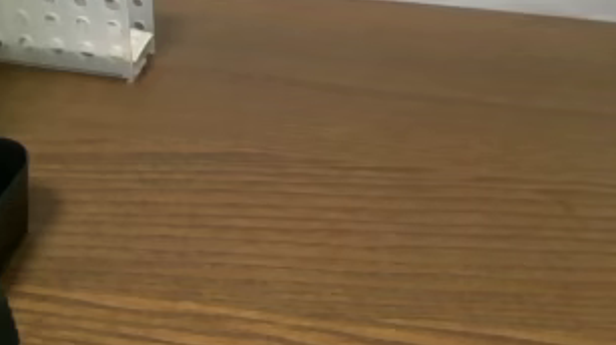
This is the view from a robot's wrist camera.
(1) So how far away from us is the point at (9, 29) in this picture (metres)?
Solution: ~0.455 metres
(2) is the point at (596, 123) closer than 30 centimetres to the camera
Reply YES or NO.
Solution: NO
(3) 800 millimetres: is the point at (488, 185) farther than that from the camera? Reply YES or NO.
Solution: NO
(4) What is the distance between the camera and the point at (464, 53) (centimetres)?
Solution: ~54.5 centimetres
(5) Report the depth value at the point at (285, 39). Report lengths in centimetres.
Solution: ~54.1 centimetres
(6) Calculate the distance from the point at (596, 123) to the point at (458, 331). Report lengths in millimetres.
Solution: ~236 millimetres
